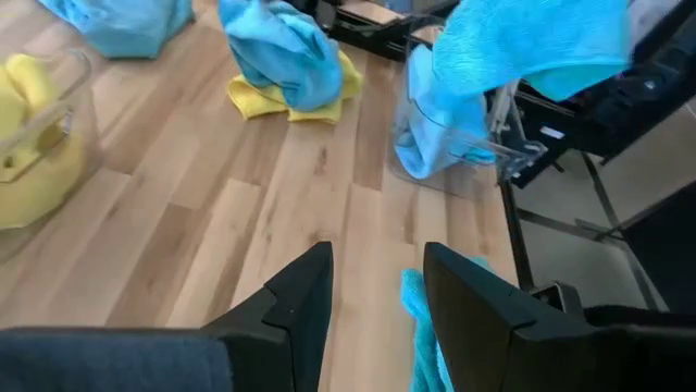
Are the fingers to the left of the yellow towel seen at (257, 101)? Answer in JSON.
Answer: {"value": false}
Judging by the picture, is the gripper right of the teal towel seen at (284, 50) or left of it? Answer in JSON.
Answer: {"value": "right"}
